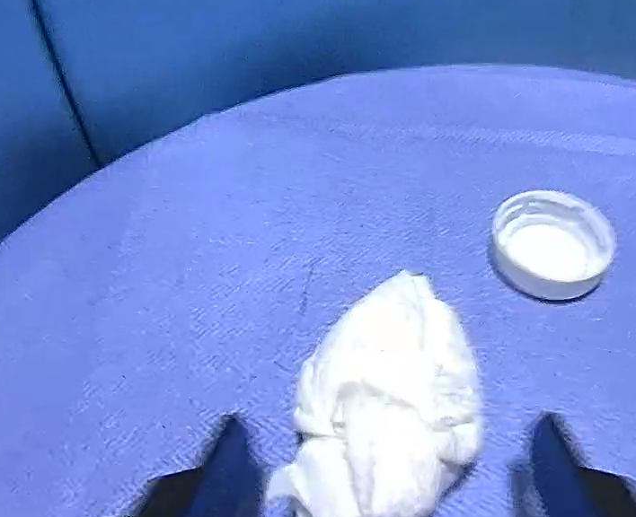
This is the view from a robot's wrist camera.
Depth of the surface at (99, 40) from the viewer? Roughly is fine. -> 22 cm
Say the depth of the surface at (605, 18). Roughly is fine. -> 37 cm
Estimate the distance from the camera to the surface at (30, 505). Roughly is fine. -> 13 cm
The surface at (175, 91) or the surface at (16, 415): which one is nearer the camera? -> the surface at (16, 415)
Measure how far the surface at (605, 18) and the surface at (341, 276) are from each other. Roughly is fine. -> 36 cm
